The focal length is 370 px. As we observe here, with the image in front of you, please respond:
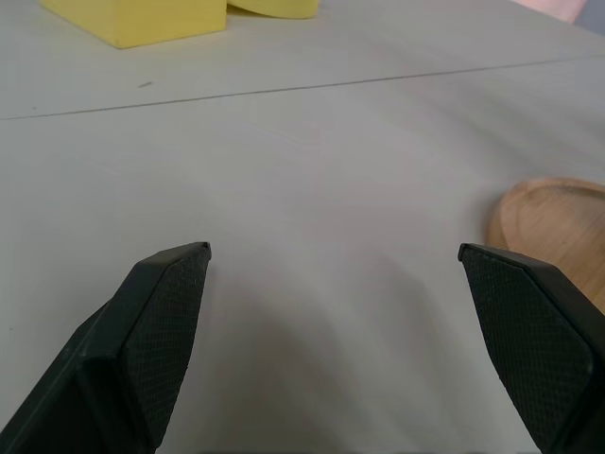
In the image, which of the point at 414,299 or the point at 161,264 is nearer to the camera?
the point at 161,264

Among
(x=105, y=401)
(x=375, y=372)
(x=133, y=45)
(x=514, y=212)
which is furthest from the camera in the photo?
(x=133, y=45)

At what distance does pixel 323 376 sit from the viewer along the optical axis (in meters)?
0.109

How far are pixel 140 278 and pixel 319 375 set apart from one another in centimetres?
6.2

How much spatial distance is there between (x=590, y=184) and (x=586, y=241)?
4.3 centimetres

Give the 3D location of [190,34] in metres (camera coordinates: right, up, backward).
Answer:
(-0.083, 0.143, -0.273)

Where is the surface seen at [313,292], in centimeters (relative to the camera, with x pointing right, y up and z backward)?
(0.4, -2.2, -12.9)

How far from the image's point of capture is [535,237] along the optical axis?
16.3 centimetres

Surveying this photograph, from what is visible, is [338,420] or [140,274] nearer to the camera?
[140,274]

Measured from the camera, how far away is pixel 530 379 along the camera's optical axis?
0.070m

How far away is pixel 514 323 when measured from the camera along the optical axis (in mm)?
76

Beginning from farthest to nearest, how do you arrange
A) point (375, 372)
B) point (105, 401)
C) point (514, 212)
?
point (514, 212) → point (375, 372) → point (105, 401)

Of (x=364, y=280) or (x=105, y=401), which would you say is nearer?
(x=105, y=401)

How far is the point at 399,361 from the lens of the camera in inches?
4.55

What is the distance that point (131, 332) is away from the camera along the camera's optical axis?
0.060 meters

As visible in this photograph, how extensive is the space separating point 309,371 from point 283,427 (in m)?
0.018

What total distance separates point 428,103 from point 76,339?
262 mm

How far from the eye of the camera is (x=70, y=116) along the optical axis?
0.178 meters

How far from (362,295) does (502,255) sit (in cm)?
5.7

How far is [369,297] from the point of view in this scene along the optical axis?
131mm

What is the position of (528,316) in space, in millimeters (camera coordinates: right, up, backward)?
(44, -17, -71)

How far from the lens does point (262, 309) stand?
12.0 cm

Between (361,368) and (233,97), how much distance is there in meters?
0.168
